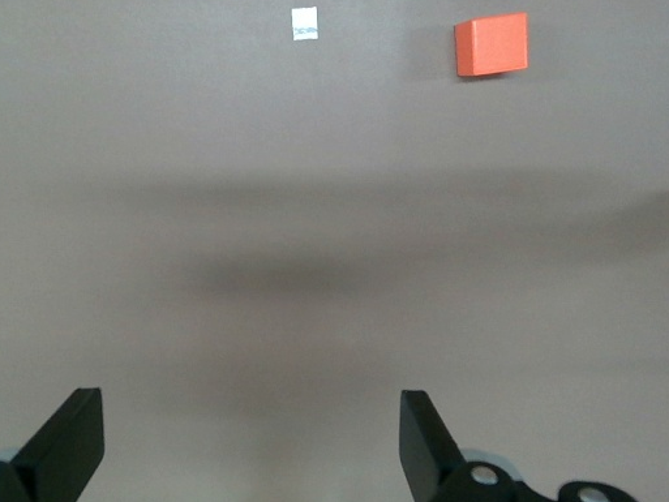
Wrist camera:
Q1. I want to know how far the orange block is from the camera.
A1. 18 inches

Q2. Would the orange block make it through a 4.5 inches-wide passage? Return a boolean.
A2. true

